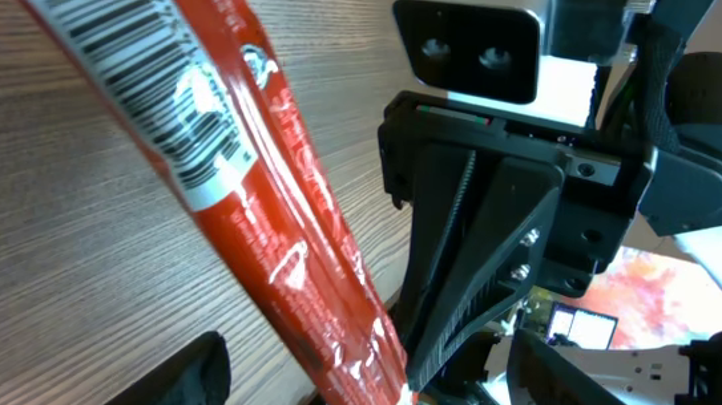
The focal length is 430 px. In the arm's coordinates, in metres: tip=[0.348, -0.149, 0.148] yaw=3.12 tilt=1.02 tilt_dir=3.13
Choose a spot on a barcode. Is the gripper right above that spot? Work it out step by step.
Barcode: at (104, 4)
Where the gripper would land: (363, 352)
Gap right in the picture: about -0.029 m
Gap up in the picture: about 0.070 m
Picture right, in the arm's axes = (cos(yaw), sin(yaw)) = (cos(3.12), sin(3.12)) = (-1.000, 0.022)
Picture up, in the arm's axes = (-sin(yaw), cos(yaw)) = (-0.022, -1.000)
Move = gap right * picture right + gap up * picture up = -0.029 * (-1.000, 0.022) + 0.070 * (-0.022, -1.000) = (0.027, -0.071) m
Goal = tip + move = (0.348, -0.149) + (0.027, -0.071) = (0.375, -0.220) m
Length of the move = sqrt(0.027^2 + (-0.071)^2) = 0.076 m
Lined up (within 0.02 m)? 0.076 >= 0.02, so no
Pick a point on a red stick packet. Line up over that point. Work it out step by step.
Red stick packet: at (150, 21)
Where the gripper would land: (363, 352)
Gap right in the picture: about -0.024 m
Gap up in the picture: about 0.068 m
Picture right, in the arm's axes = (cos(yaw), sin(yaw)) = (cos(3.12), sin(3.12)) = (-1.000, 0.022)
Picture up, in the arm's axes = (-sin(yaw), cos(yaw)) = (-0.022, -1.000)
Move = gap right * picture right + gap up * picture up = -0.024 * (-1.000, 0.022) + 0.068 * (-0.022, -1.000) = (0.023, -0.069) m
Goal = tip + move = (0.348, -0.149) + (0.023, -0.069) = (0.371, -0.218) m
Length of the move = sqrt(0.023^2 + (-0.069)^2) = 0.073 m
Already lined up (within 0.02 m)? 0.073 >= 0.02, so no
